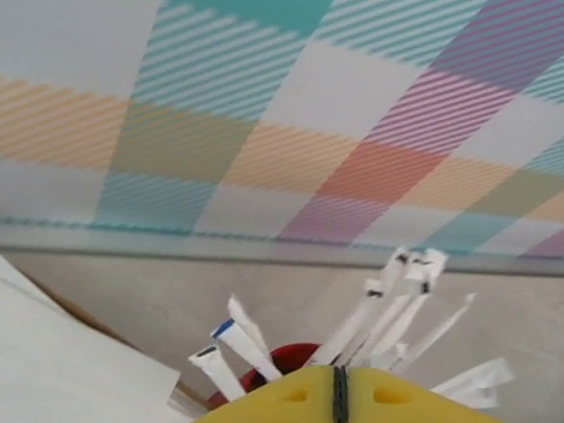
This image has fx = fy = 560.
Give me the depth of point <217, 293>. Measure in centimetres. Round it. 51 centimetres
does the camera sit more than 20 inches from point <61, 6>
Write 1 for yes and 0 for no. 0
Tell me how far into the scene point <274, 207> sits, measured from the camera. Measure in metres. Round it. 0.52 metres
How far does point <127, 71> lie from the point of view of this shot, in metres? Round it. 0.34 metres
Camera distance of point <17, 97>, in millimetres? 351 millimetres
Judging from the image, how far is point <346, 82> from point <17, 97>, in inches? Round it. 8 inches
